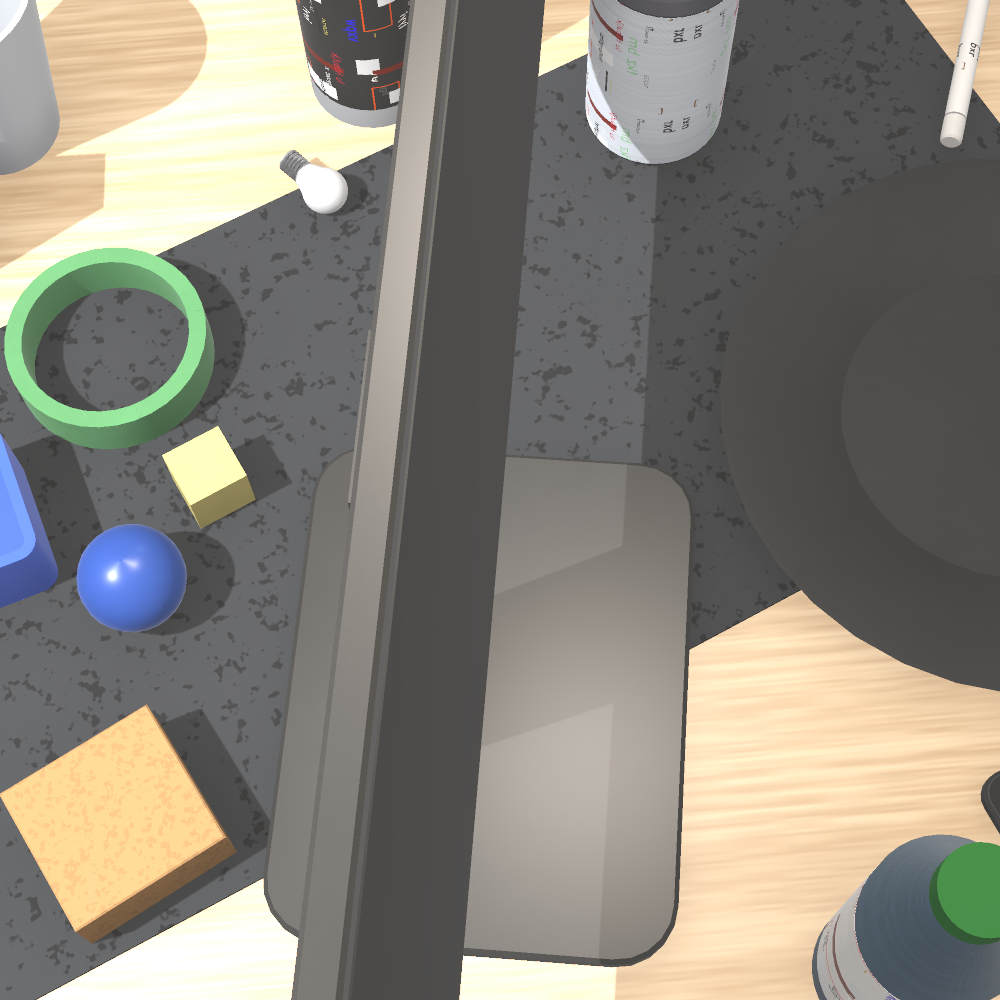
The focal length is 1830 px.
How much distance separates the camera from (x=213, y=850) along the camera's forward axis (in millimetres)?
738

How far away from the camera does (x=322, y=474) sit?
2.673 feet

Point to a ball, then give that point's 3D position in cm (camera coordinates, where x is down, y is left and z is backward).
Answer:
(131, 578), at (3.3, 15.3, -76.0)

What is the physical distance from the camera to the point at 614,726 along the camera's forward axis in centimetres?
76.8

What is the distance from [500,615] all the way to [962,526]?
0.208m

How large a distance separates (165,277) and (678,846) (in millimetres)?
345

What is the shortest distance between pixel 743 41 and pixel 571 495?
0.264 meters

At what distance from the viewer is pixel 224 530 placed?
2.676 ft

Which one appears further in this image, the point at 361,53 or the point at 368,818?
the point at 361,53

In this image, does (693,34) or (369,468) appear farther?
(693,34)

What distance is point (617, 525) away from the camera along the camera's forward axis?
31.59 inches

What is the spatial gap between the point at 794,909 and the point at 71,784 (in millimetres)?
299

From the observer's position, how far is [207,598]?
0.803 meters

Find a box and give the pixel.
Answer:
[117,824]

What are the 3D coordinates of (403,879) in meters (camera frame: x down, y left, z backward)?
(0.078, 0.020, -0.374)

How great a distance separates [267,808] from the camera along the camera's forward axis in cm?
76.7

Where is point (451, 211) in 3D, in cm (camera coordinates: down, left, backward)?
(-6.0, 1.0, -38.2)

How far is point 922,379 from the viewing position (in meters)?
0.833
